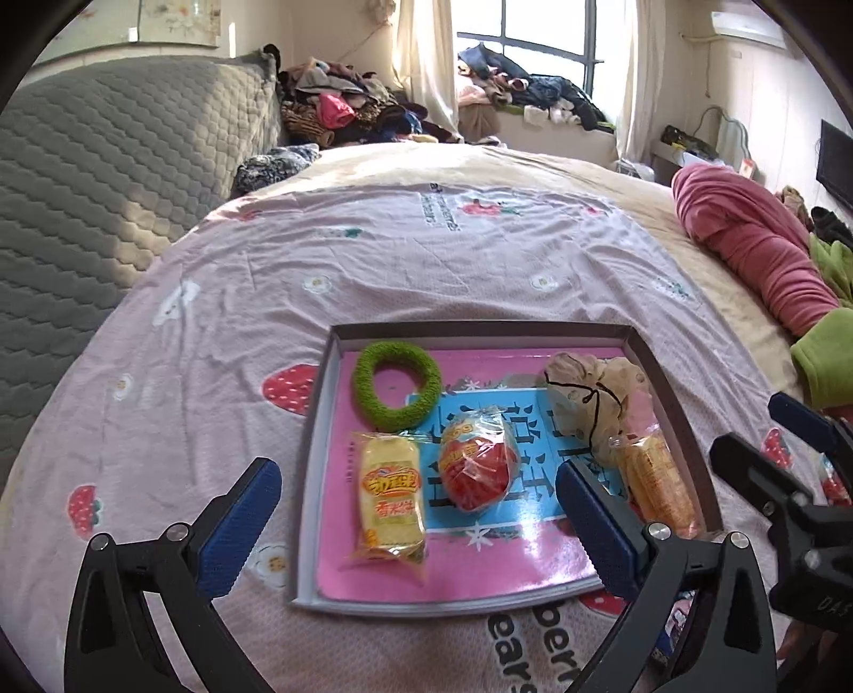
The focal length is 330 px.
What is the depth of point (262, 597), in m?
0.156
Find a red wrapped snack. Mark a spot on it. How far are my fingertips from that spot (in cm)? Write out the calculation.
Where the fingertips would meet: pixel (420, 451), depth ≈ 13.1 cm
Red wrapped snack: pixel (477, 464), depth ≈ 17.5 cm
Forward = object depth − fingertip depth = 17.5 − 13.1 = 4.4 cm
Right of the fingertips ≈ 3.1 cm
Down from the fingertips ≈ 2.0 cm
Straight-line distance = √(forward² + right² + down²) = √(4.4² + 3.1² + 2.0²) = 5.7 cm
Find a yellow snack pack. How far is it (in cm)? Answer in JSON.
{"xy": [390, 501], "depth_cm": 18.5}
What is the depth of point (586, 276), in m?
0.387
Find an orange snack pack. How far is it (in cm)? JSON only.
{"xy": [659, 482], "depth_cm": 17.5}
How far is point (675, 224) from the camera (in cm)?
67.1
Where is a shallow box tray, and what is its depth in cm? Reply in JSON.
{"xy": [320, 426], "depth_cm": 23.3}
